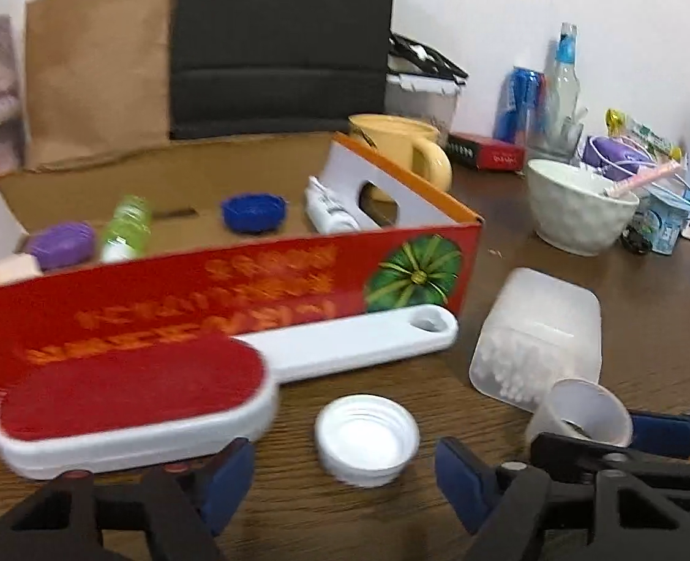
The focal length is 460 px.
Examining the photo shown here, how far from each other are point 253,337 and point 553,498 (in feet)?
0.52

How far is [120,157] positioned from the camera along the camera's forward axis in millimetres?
349

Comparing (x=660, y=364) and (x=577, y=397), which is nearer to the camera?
(x=577, y=397)

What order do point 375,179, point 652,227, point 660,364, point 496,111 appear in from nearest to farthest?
point 660,364
point 375,179
point 652,227
point 496,111

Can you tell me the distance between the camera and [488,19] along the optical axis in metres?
0.62

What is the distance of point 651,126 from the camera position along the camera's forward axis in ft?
2.53

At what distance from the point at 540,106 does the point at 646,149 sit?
27.1cm

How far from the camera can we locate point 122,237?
0.29m

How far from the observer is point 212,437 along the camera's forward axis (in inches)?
6.54

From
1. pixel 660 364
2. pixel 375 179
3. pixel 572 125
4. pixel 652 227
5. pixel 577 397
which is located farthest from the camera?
pixel 572 125

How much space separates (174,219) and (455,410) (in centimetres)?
29.6

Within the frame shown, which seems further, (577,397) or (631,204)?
(631,204)

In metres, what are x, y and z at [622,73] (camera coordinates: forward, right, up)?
(0.702, 0.530, 0.419)

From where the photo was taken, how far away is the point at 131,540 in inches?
5.23

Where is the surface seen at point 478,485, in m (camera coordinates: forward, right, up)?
(0.101, 0.033, -0.050)

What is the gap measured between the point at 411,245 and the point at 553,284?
0.10m

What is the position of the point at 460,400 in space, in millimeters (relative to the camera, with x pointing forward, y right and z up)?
(221, 58, -60)

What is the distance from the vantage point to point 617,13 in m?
0.64

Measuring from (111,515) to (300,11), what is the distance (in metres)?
0.53

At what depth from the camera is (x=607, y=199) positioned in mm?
356

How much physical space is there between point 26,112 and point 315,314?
54.5 cm

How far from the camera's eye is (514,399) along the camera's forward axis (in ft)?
0.71

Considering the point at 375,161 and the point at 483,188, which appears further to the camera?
the point at 483,188
